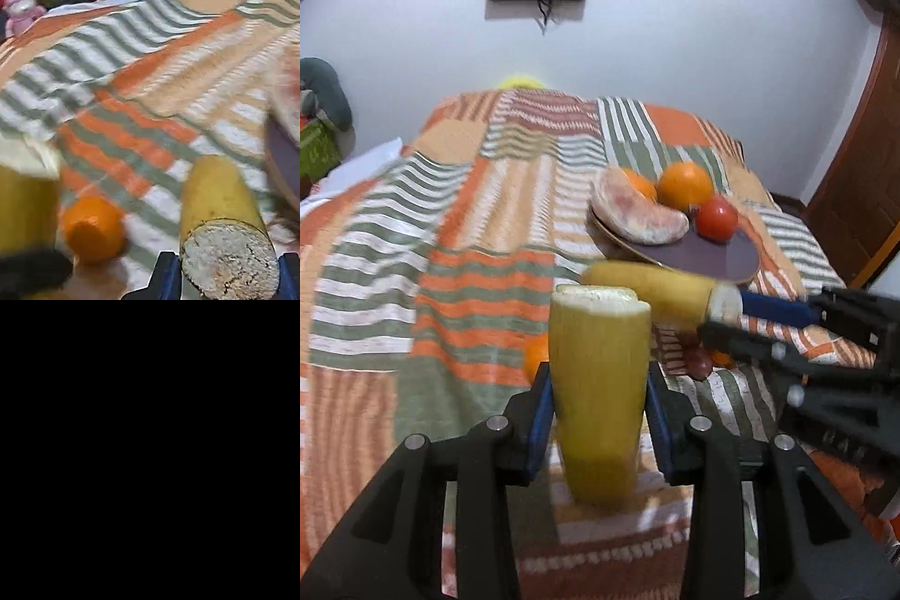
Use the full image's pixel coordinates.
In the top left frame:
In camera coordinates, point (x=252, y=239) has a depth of 10.4 cm.
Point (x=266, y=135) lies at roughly 20.5 cm from the camera.
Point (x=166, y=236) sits 19.9 cm from the camera.
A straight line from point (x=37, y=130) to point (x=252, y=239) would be 22.5 cm long.
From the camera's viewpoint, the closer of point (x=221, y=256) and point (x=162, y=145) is point (x=221, y=256).
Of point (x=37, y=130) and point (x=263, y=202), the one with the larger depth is point (x=37, y=130).
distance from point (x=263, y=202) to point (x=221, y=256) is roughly 10.5 cm
